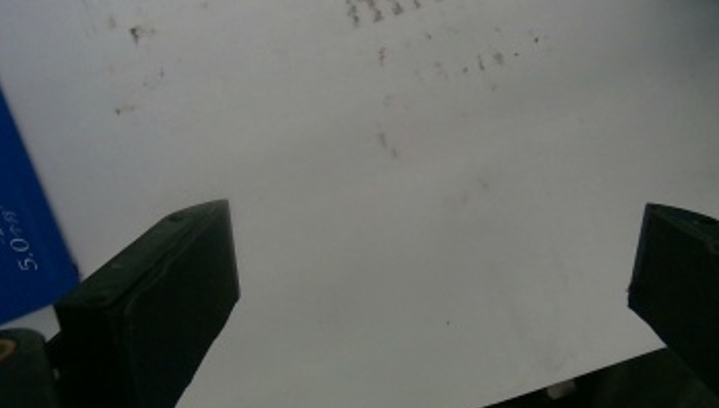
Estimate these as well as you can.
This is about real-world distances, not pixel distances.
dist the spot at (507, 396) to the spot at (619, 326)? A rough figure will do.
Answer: 7 cm
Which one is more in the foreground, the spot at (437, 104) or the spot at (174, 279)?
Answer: The spot at (174, 279)
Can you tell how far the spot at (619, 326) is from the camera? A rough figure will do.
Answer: 24 cm
